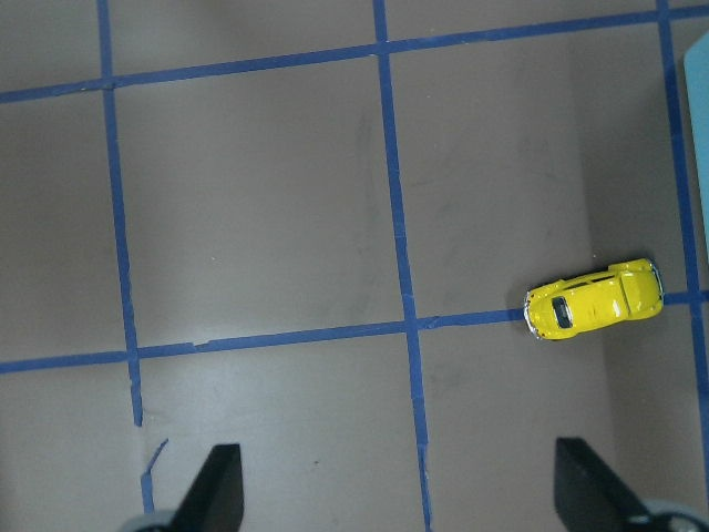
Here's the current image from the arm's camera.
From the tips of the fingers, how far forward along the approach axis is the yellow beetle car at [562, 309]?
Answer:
0.246 metres ahead.
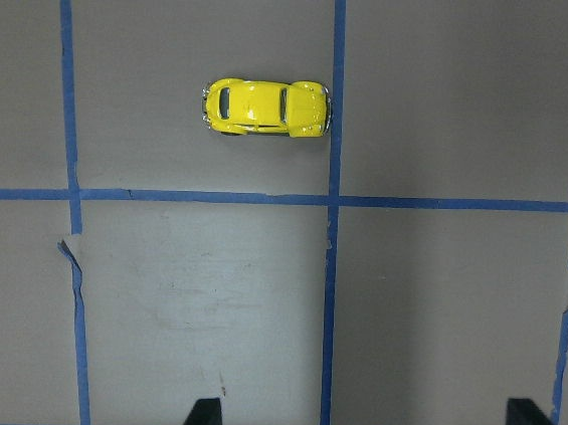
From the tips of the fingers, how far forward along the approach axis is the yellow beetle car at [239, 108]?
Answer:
0.257 metres ahead.
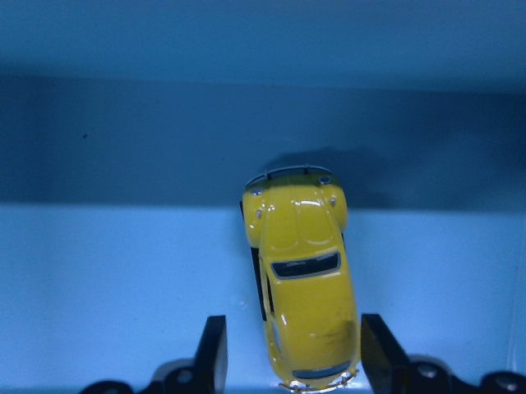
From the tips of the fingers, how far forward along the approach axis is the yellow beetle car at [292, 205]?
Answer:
0.009 metres ahead.
